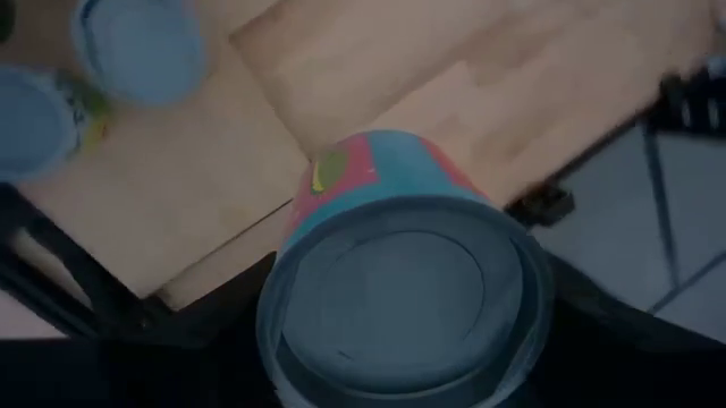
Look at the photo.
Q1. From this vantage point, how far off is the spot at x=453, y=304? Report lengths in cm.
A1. 9.0 cm, roughly.

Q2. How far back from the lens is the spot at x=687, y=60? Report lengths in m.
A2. Its depth is about 0.498 m.

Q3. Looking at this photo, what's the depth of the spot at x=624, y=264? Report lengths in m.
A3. The depth is 0.603 m.

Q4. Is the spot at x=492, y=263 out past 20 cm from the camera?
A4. nope

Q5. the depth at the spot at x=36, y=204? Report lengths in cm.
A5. Estimated at 28.5 cm.

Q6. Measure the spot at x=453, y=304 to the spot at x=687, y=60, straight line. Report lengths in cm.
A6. 62.7 cm or so.

